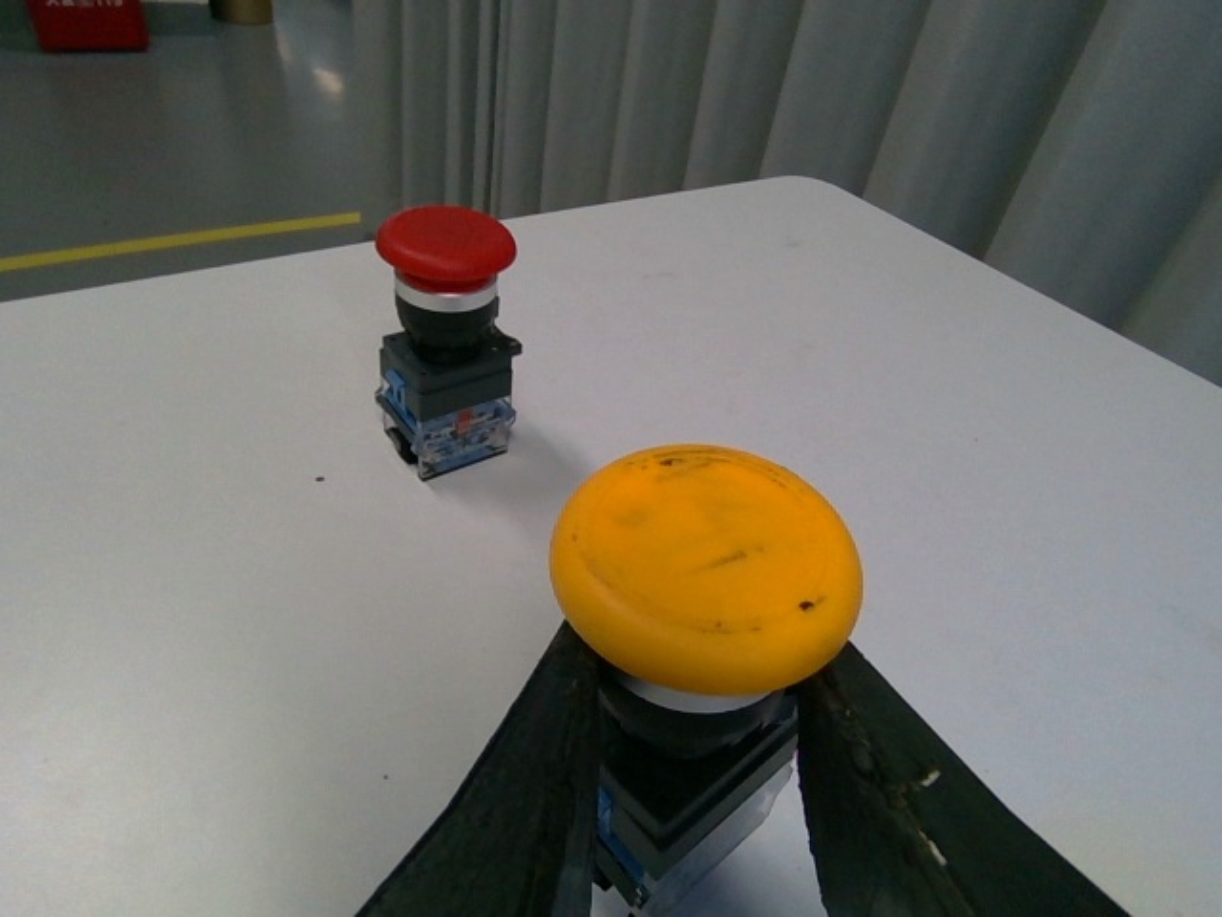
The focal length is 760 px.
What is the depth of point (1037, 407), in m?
0.358
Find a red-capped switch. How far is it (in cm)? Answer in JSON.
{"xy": [443, 335], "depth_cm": 22.4}
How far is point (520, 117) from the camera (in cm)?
115.7
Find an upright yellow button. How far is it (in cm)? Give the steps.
Location: (707, 566)
Edges: (550, 570), (862, 570)
Size in the image = 862 − 550 = 312 px
Physical size ≈ 3.6 cm
Distance from the camera = focal length × physical size / size in the image = 760 × 3.6 / 312 = 8.8 cm
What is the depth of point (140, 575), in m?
0.206
